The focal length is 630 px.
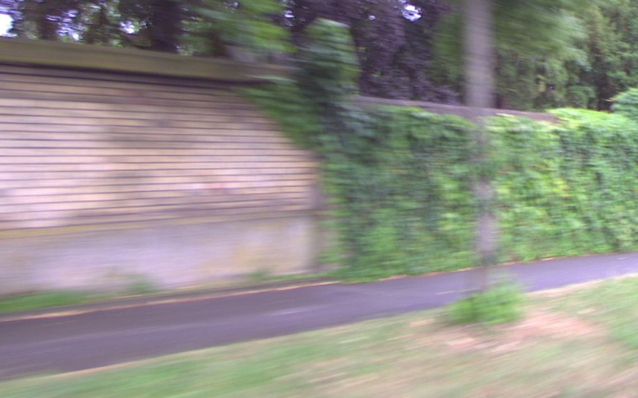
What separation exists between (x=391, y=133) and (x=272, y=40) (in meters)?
2.36

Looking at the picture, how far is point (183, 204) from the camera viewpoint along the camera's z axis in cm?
750

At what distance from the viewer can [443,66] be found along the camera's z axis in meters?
17.4

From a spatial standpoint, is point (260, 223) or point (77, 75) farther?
point (260, 223)

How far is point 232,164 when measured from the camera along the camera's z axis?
7.87 meters

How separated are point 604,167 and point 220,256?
26.8 feet

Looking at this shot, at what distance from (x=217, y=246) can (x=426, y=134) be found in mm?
3532

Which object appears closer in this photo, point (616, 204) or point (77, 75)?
point (77, 75)

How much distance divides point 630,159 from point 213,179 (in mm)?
9534

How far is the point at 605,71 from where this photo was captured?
22.8 m

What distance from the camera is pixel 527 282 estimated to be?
27.8 feet

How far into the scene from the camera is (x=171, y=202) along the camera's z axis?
744cm

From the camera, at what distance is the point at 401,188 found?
920 cm

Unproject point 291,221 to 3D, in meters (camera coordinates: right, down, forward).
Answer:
(-0.34, 0.29, 8.32)

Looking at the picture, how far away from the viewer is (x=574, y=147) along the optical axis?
11.8m

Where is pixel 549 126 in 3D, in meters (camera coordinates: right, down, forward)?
(4.20, -1.27, 11.16)

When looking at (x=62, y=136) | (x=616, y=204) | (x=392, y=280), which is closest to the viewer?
(x=62, y=136)

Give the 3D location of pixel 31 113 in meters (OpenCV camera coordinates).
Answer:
(-2.86, -0.83, 6.57)

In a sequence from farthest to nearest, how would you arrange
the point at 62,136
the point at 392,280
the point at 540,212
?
the point at 540,212 > the point at 392,280 > the point at 62,136

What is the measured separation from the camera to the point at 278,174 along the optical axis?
824cm

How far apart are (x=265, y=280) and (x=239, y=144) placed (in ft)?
5.42

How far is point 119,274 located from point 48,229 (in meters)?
0.84

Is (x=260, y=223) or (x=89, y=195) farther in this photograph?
(x=260, y=223)
